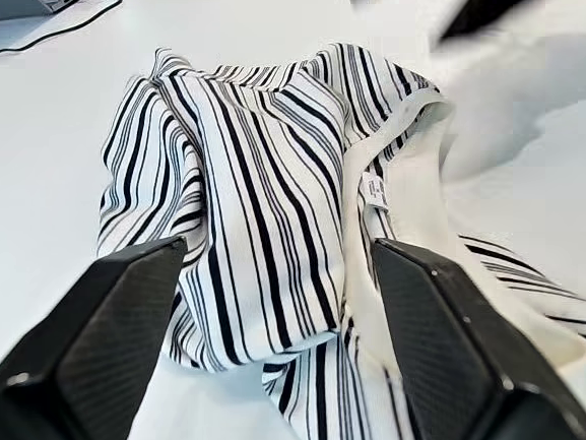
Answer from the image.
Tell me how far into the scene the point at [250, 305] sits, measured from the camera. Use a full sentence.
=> The camera's distance to the point at [250, 305] comes out to 5.0 inches.
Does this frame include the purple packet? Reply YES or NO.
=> NO
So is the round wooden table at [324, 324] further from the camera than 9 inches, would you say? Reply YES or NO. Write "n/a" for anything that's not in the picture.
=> n/a
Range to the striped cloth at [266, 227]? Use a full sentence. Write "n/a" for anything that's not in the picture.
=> The striped cloth at [266, 227] appears at a camera distance of 5.6 inches.
